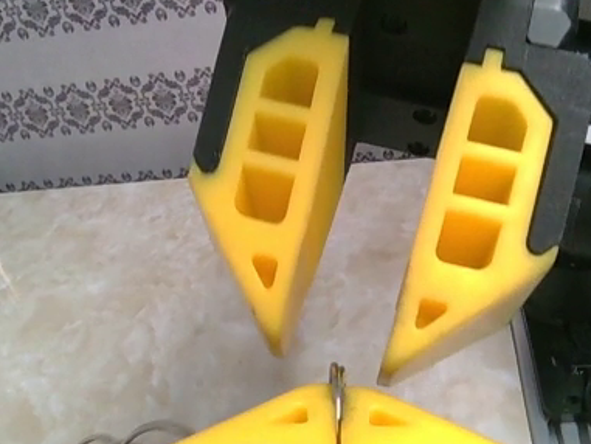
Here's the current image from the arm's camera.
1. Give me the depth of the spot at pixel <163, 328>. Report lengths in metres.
The distance from the camera to the spot at pixel <163, 328> comes out to 0.537 m.
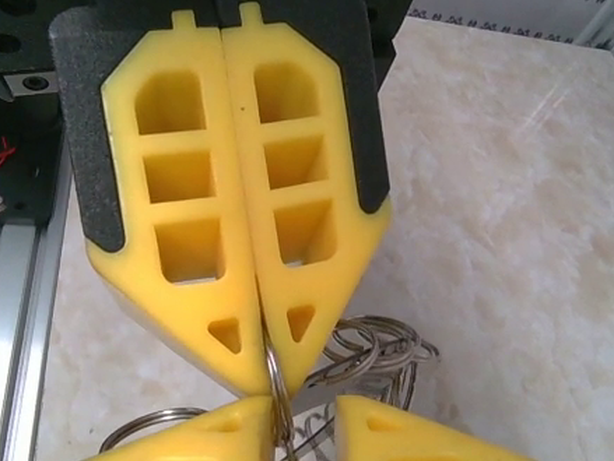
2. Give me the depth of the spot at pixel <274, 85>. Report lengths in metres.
The distance from the camera to the spot at pixel <274, 85> comes out to 0.096 m.
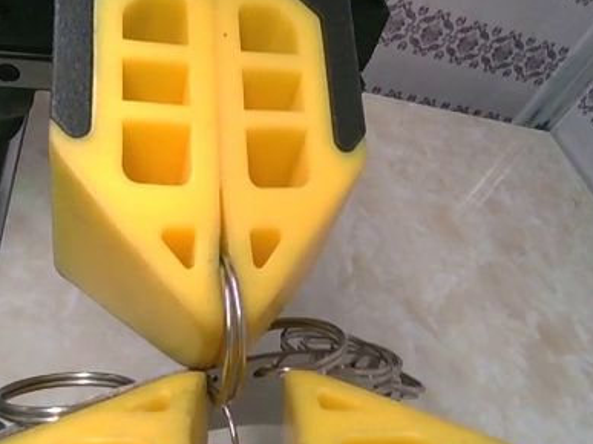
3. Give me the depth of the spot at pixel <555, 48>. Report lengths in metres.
The distance from the camera to the spot at pixel <555, 48> comes out to 0.875 m.
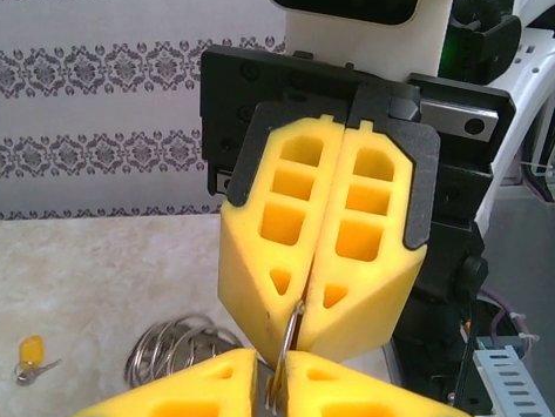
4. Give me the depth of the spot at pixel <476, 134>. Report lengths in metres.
The distance from the camera to the spot at pixel <476, 134> comes out to 0.150 m.
